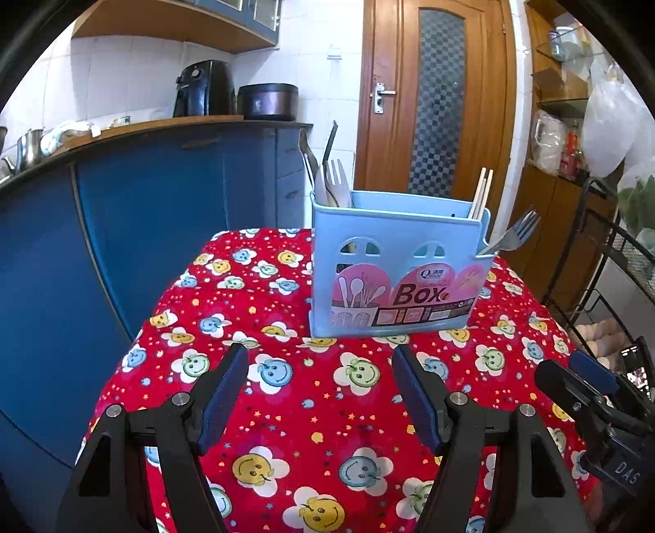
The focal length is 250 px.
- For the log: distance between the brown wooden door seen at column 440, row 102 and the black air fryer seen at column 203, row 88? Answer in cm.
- 112.5 centimeters
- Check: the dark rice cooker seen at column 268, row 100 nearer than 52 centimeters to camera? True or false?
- False
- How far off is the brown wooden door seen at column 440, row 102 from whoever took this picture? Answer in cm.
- 97.2 centimeters
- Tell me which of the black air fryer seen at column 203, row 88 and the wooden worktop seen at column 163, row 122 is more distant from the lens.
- The black air fryer
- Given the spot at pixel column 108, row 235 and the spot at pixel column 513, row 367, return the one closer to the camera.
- The spot at pixel column 513, row 367
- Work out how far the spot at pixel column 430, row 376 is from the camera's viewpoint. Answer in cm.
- 8.9 centimeters
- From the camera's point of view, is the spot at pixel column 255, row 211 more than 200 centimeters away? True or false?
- False
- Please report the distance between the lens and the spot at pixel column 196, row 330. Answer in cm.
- 25.8 centimeters
